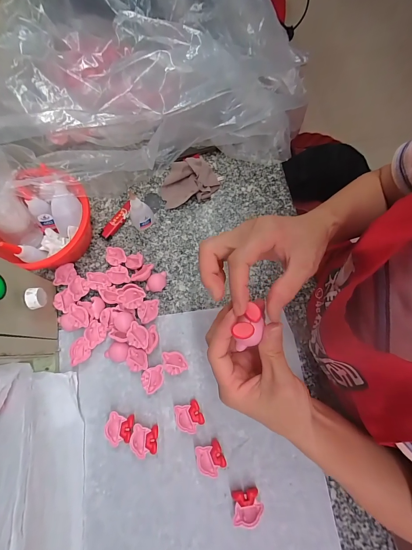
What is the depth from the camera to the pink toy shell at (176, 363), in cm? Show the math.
Edges: (162, 364), (187, 364)
Actual size across the view ≈ 3.5 cm
Size in the image = 187 − 162 = 25 px
Focal length ≈ 260 px
Depth = focal length × actual size ÷ size in the image = 260 × 3.5 ÷ 25 = 36.4 cm
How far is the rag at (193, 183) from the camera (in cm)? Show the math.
Edges: (159, 194), (218, 177)
Actual size across the view ≈ 10.2 cm
Size in the image = √((218 − 159)² + (194 − 177)²) = 61 px
Depth = focal length × actual size ÷ size in the image = 260 × 10.2 ÷ 61 = 43.5 cm
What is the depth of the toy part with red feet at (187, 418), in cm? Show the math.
Edges: (183, 405), (194, 433)
Actual size across the view ≈ 3.9 cm
Size in the image = √((194 − 183)² + (433 − 405)²) = 30 px
Depth = focal length × actual size ÷ size in the image = 260 × 3.9 ÷ 30 = 33.8 cm
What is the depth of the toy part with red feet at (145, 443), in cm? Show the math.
Edges: (140, 424), (140, 458)
Actual size across the view ≈ 4.4 cm
Size in the image = 458 − 424 = 34 px
Depth = focal length × actual size ÷ size in the image = 260 × 4.4 ÷ 34 = 33.6 cm
